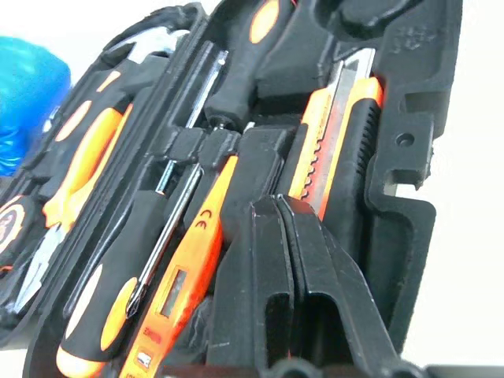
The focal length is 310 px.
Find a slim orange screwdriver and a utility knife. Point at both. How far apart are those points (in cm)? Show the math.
Slim orange screwdriver: pixel (193, 264), depth ≈ 11.3 cm
Utility knife: pixel (339, 133), depth ≈ 11.2 cm
Difference across the image ≈ 7.1 cm
Depth difference = 11.3 − 11.2 = 0.1 cm
Total distance = √(difference across the image² + depth difference²) = √(7.1² + 0.1²) = 7.1 cm
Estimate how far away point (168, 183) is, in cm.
15.1
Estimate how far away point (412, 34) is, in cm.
11.1
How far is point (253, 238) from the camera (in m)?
0.070
